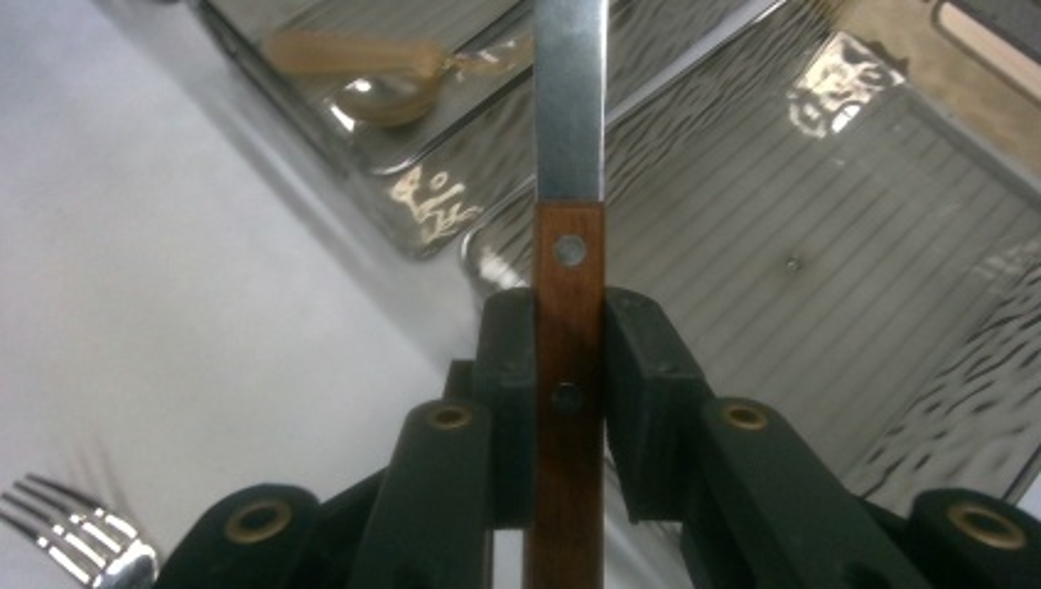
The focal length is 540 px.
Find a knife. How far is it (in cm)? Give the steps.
Position in the image: (568, 332)
Endpoints: (533, 294), (602, 294)
Size in pixels = 602 - 533 = 69 px
Real size ≈ 1.1 cm
Distance from the camera = focal length · real size / size in pixels = 540 · 1.1 / 69 = 8.6 cm
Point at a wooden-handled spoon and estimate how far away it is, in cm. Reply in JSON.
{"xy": [369, 74], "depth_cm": 25.2}
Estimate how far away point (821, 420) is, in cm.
22.0
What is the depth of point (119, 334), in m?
0.220
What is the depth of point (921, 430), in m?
0.199
